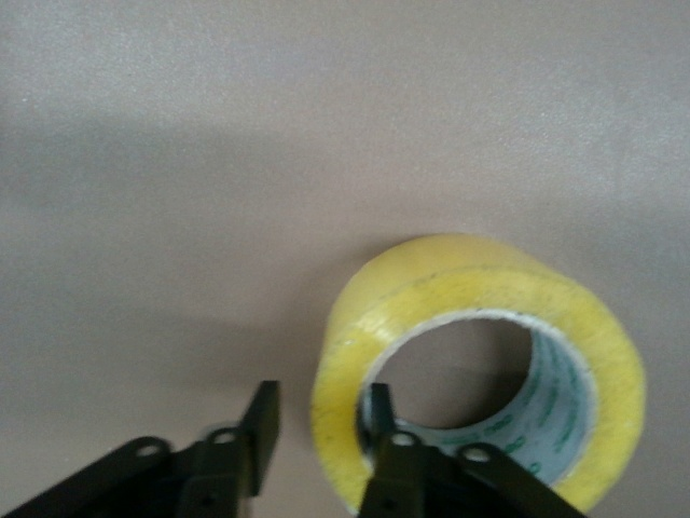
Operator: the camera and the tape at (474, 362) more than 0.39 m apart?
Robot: no
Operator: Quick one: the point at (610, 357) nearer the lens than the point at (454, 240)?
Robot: yes
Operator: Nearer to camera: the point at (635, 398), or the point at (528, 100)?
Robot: point at (635, 398)
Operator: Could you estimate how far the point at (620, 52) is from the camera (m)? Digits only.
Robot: 0.15
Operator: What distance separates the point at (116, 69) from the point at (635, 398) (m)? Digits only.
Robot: 0.22
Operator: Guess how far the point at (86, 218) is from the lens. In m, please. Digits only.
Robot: 0.17
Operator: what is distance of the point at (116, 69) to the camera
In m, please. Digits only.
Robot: 0.16
